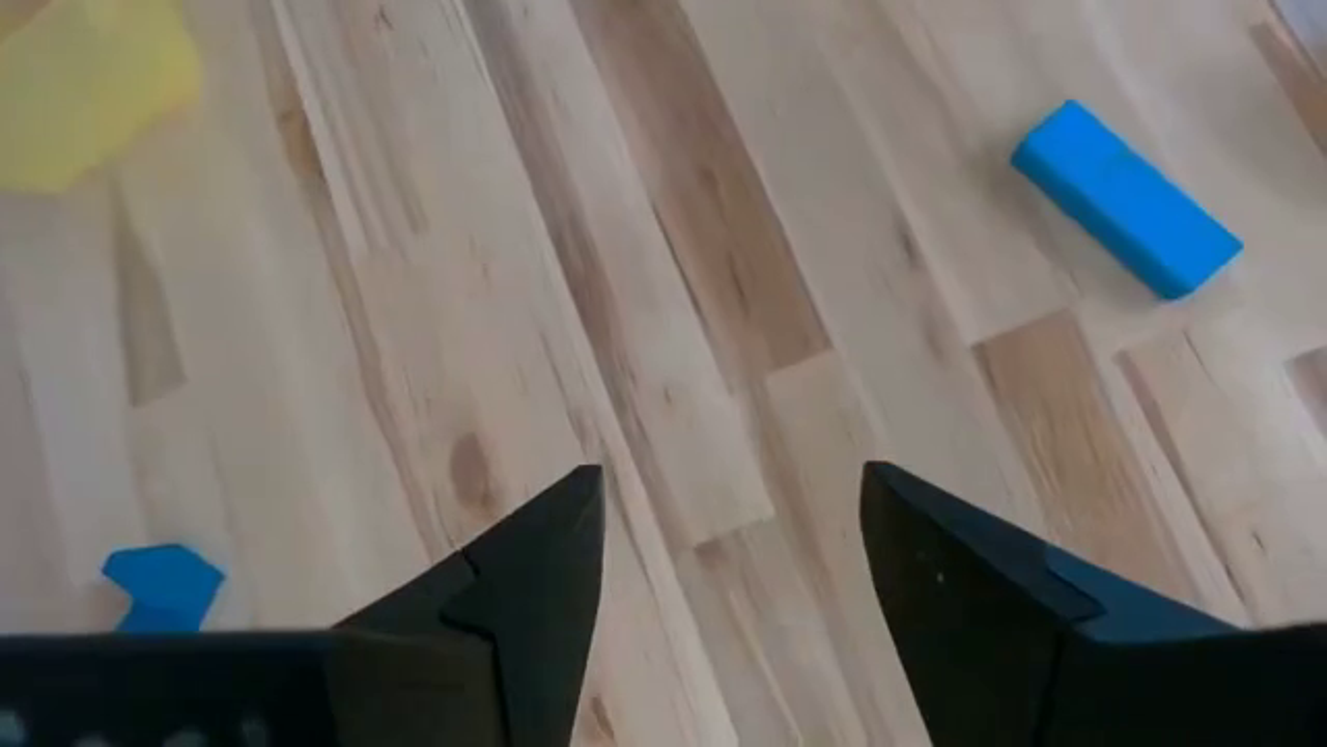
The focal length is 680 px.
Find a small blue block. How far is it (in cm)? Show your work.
Pixel: (1116, 196)
Edge pixels: (1036, 128), (1210, 277)
Apparent size = sqrt((1210 - 1036)^2 + (277 - 128)^2) = 229 px
True size: about 7.6 cm
Depth = focal length * true size / apparent size = 680 * 7.6 / 229 = 22.6 cm
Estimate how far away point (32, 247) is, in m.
0.33
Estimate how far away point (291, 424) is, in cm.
29.4
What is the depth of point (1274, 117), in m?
0.24
